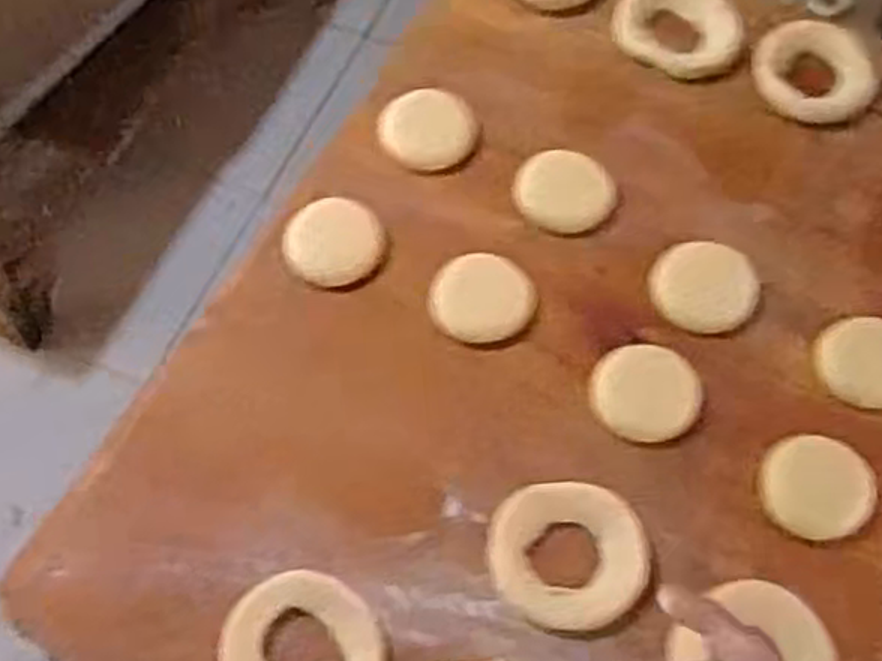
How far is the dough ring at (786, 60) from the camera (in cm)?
69.9
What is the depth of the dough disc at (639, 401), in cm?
61.1
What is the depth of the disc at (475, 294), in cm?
63.8
